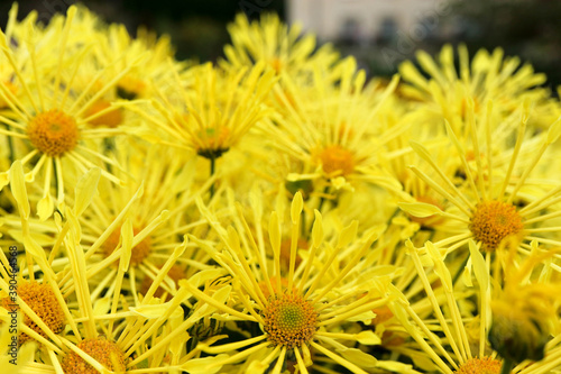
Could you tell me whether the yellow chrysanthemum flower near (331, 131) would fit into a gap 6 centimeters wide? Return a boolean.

false

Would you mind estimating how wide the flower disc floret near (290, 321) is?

1.9 centimeters

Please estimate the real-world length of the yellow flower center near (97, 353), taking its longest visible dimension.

2.0 centimeters

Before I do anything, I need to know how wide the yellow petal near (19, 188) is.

0.5 centimeters

